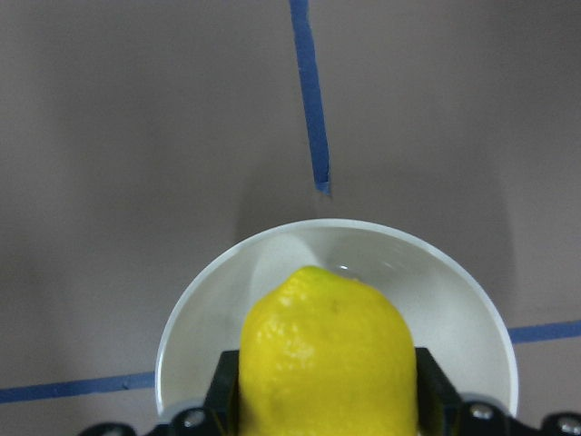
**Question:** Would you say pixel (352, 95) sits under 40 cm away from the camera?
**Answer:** Yes

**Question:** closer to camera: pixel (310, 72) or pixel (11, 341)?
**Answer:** pixel (310, 72)

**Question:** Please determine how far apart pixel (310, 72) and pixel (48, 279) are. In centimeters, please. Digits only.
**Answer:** 19.9

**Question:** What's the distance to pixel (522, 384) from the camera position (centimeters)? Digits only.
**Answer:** 24.5

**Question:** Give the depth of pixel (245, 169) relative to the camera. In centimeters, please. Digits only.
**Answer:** 23.7

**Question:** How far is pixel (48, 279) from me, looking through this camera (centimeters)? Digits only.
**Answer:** 25.7

